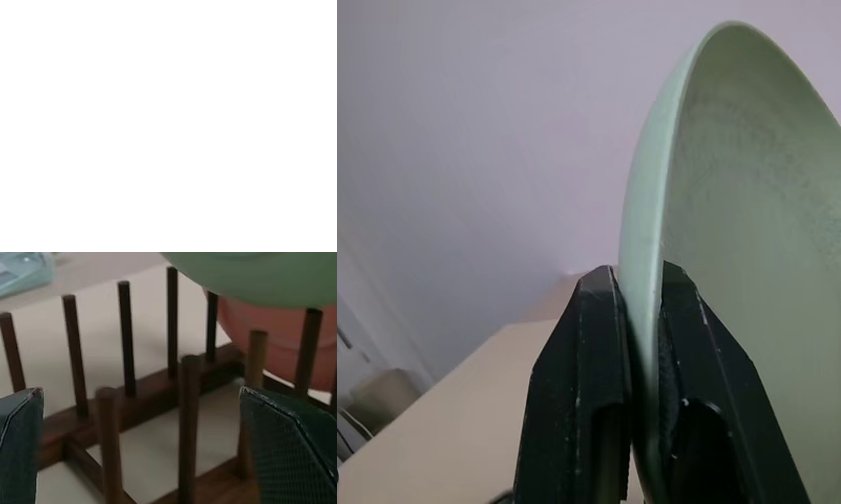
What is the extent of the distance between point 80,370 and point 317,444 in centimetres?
18.7

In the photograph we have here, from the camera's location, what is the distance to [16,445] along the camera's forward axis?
7.7cm

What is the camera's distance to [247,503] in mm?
209

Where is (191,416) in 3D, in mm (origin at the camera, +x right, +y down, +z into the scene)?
(9, 15, 174)

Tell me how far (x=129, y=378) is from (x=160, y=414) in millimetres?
35

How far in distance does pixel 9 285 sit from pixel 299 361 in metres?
0.40

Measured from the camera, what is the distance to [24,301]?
0.49 metres

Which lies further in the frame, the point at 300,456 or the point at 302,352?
the point at 302,352

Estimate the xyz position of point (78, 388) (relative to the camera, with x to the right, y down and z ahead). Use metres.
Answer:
(-0.054, 0.006, 0.251)

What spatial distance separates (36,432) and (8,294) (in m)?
0.45

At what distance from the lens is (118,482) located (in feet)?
0.54

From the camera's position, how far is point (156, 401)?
0.935ft

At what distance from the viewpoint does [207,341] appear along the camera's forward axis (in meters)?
0.32

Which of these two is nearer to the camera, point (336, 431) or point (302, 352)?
point (336, 431)

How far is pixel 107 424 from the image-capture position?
0.15 m

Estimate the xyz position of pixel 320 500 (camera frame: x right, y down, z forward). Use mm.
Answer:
(24, 20, 73)

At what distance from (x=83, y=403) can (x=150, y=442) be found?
48 mm

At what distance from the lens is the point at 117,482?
16.5cm

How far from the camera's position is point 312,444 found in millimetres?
77
